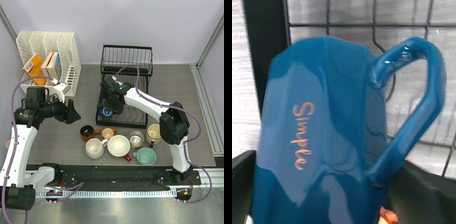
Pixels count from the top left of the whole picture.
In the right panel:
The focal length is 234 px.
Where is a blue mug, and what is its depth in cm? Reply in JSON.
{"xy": [324, 164], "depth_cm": 9.4}
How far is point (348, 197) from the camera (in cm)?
9.3
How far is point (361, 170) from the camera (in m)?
0.095
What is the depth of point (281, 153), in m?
0.101
